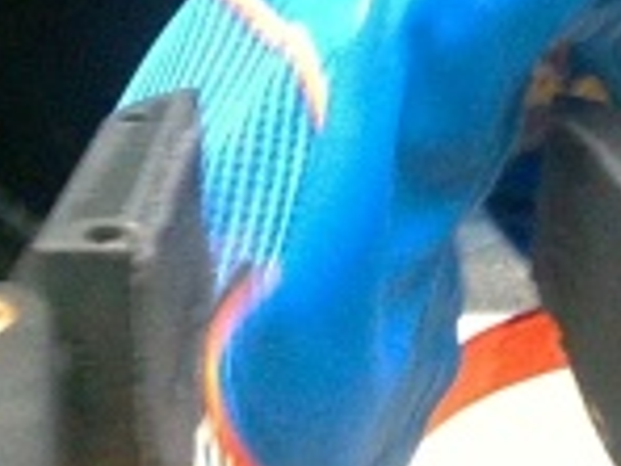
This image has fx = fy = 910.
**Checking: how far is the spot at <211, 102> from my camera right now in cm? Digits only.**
10.4

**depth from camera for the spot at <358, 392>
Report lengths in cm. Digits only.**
10.2

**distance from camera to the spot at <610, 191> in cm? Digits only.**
8.8

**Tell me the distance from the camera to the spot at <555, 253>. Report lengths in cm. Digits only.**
10.4

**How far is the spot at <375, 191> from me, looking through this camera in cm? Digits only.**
9.4

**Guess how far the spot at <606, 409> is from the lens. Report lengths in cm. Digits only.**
9.2

